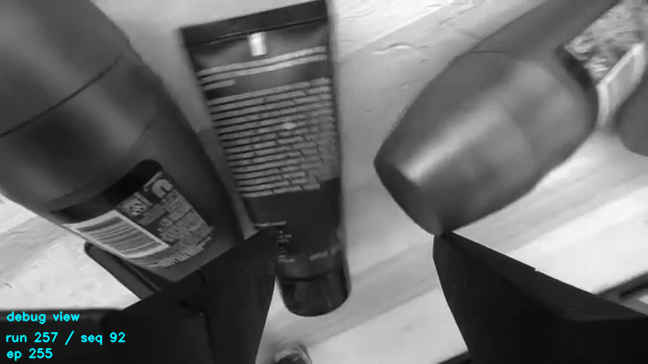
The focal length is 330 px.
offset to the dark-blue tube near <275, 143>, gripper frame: Left 26 mm, up 33 mm, forward 2 mm.
